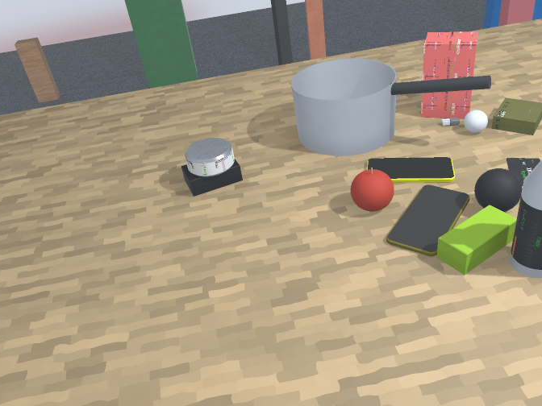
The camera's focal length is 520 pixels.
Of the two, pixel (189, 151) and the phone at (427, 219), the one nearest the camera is the phone at (427, 219).
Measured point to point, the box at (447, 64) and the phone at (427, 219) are 36.4cm apart.
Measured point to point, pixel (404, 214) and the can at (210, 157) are 34.0cm apart.
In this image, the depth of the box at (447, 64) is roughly 98.2cm.
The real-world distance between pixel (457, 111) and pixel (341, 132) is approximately 26.2cm.
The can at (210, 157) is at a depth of 89.9cm.
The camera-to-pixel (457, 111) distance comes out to 102.8cm.
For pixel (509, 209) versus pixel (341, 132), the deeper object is pixel (341, 132).
